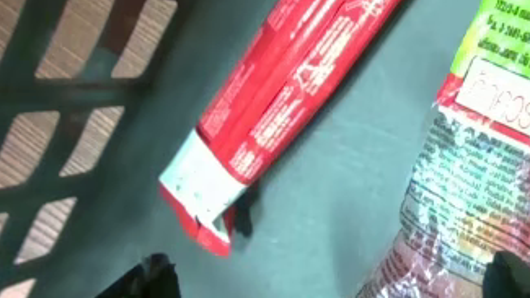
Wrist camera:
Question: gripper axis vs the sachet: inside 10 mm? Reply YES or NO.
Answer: NO

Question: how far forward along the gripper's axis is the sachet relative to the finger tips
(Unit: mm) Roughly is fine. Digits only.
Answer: 69

